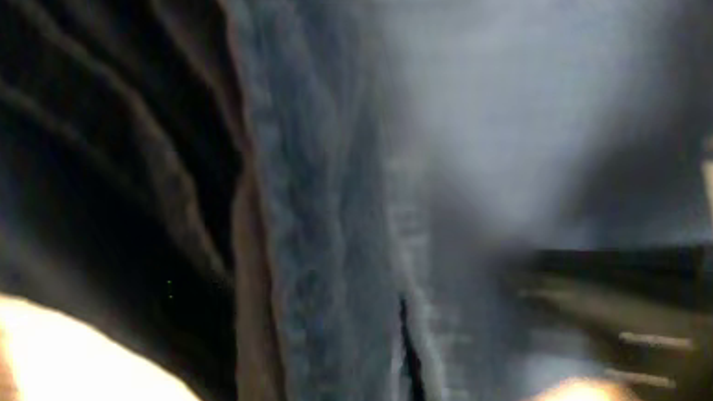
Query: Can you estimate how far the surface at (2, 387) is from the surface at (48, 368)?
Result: Just about 1.7 centimeters.
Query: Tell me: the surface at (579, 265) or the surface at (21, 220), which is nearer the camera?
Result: The nearer one is the surface at (21, 220).
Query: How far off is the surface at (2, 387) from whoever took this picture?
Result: 21.3 centimeters or so.
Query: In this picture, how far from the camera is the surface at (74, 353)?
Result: Roughly 22.0 centimeters from the viewpoint.
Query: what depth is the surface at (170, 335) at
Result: Around 23.4 centimeters.
